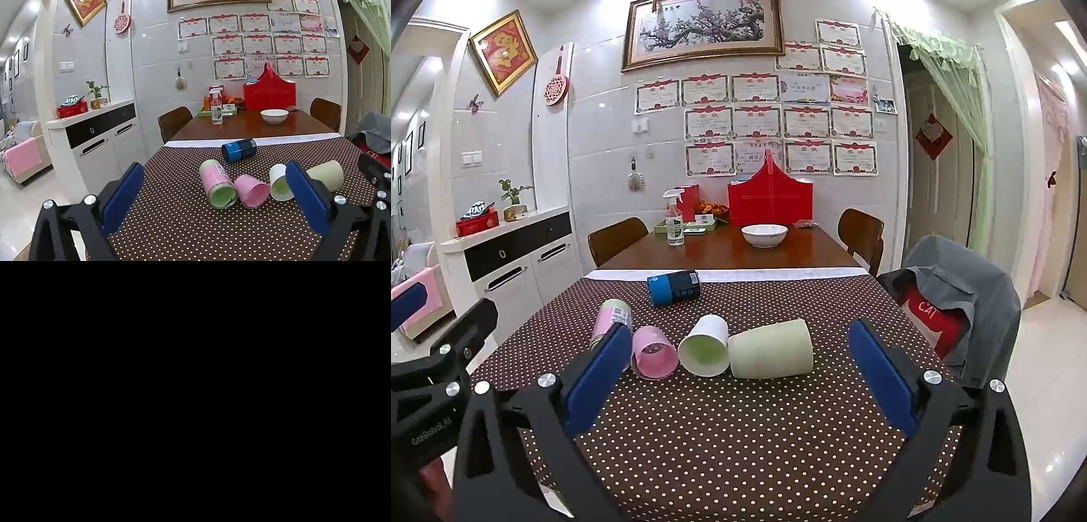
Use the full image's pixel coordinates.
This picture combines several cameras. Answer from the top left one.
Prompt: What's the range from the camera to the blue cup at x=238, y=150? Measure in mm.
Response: 556 mm from the camera.

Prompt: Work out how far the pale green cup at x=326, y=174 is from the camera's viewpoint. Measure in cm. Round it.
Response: Estimated at 32 cm.

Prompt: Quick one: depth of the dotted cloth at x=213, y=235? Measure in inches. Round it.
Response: About 11 in from the camera.

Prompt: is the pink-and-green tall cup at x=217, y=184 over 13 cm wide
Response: no

